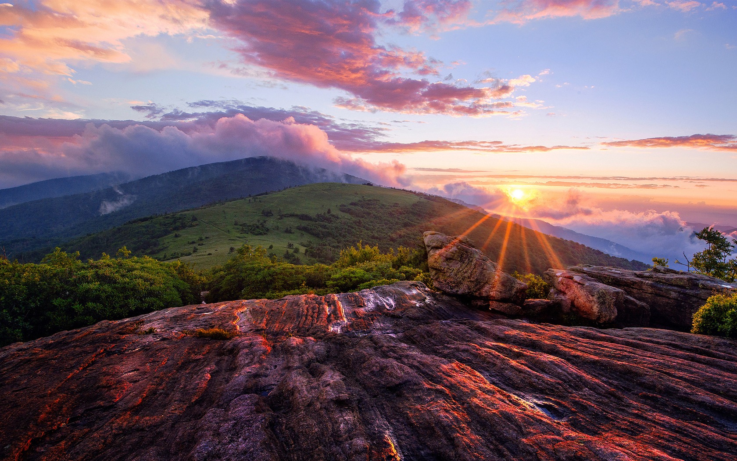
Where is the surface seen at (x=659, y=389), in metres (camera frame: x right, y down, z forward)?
(11.79, 6.45, 11.73)

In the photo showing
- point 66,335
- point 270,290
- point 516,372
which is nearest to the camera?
point 516,372

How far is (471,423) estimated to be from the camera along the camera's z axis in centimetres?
1012

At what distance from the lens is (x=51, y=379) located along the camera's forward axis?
1206 cm

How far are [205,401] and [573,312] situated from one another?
25.5 meters

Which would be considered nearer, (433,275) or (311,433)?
(311,433)

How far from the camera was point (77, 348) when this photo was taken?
14.4 m

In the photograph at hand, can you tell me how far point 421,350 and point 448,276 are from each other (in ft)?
34.0

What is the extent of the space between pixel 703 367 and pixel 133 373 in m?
25.5

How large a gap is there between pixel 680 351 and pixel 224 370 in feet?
74.1

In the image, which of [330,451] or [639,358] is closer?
[330,451]

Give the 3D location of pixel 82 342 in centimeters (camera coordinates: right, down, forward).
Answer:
(-1476, 576, 1492)

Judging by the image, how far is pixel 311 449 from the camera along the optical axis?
9.33 meters

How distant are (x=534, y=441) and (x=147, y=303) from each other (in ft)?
85.8

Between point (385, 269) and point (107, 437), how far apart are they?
25726 millimetres

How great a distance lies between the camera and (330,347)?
16391mm

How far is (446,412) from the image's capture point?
10531 millimetres

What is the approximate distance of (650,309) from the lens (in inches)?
909

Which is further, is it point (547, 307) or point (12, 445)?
point (547, 307)

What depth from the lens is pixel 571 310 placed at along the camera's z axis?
23109mm

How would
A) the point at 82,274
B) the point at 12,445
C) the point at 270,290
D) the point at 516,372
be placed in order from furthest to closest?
1. the point at 270,290
2. the point at 82,274
3. the point at 516,372
4. the point at 12,445

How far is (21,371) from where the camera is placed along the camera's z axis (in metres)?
12.4

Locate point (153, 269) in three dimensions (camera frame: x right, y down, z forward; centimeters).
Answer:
(-2012, 367, 2705)
